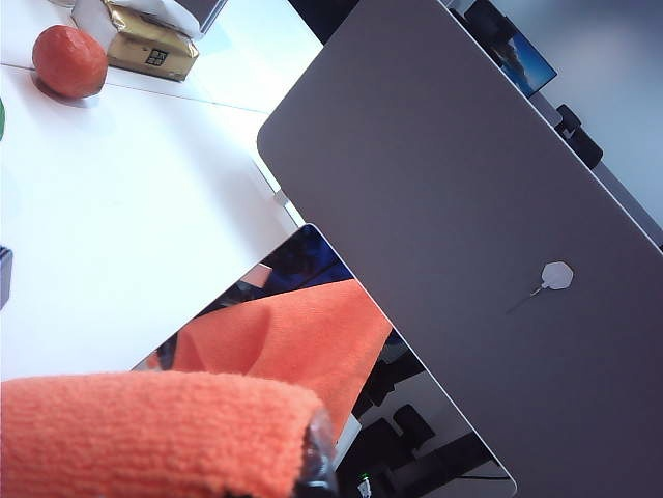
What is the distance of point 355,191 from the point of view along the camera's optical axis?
64.1cm

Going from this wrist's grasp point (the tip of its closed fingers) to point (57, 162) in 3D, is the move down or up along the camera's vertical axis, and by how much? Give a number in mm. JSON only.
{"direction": "up", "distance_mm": 123}

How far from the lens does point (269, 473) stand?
0.259ft

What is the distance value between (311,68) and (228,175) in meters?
0.188

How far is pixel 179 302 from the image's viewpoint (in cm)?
47.3

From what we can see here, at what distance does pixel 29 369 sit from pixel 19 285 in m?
0.073

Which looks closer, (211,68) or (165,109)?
(165,109)

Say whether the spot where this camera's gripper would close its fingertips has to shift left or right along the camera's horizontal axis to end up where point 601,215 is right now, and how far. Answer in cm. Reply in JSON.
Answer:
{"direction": "right", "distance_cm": 28.4}

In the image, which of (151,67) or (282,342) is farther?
(151,67)

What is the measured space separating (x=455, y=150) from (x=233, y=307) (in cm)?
37.0

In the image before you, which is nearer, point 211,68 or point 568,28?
point 211,68

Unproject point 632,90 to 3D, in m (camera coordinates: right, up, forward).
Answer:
(2.138, 1.134, 3.424)

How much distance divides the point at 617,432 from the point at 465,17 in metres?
2.835

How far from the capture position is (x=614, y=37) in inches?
135.81

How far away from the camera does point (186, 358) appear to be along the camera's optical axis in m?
0.297

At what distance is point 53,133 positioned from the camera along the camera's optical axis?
19.60 inches

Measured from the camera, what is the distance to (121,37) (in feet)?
2.011

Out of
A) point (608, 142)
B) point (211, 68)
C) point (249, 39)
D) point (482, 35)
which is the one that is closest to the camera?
point (211, 68)

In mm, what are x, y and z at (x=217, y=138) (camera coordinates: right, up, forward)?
(-182, 165, 714)

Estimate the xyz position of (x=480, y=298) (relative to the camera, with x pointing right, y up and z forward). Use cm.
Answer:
(17.3, -6.2, 57.2)

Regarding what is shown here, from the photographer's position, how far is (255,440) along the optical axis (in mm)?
82

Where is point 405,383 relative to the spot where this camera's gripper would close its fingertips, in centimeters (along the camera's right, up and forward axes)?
(4.9, -4.4, 18.5)

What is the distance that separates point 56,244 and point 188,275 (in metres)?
0.126

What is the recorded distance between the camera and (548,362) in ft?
1.771

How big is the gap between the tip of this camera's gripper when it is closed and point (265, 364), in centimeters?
19.4

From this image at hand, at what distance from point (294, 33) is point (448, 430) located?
132.5cm

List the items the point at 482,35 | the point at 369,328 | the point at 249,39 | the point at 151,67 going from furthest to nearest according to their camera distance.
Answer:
the point at 482,35 > the point at 249,39 > the point at 151,67 > the point at 369,328
